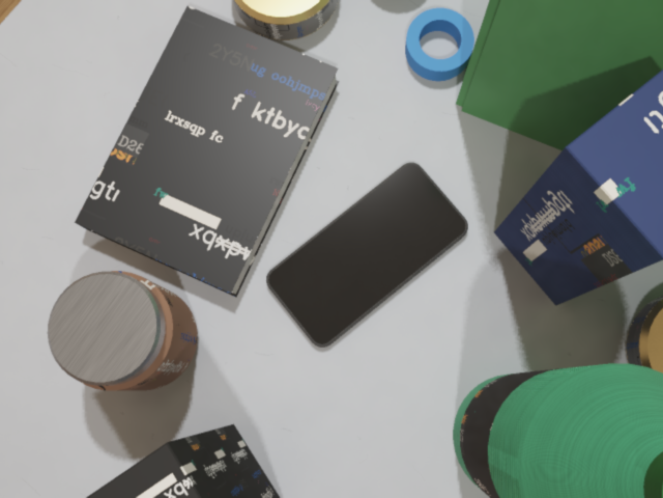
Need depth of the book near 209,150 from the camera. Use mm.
563 millimetres

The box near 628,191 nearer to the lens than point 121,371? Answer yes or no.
yes

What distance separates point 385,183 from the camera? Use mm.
571 millimetres

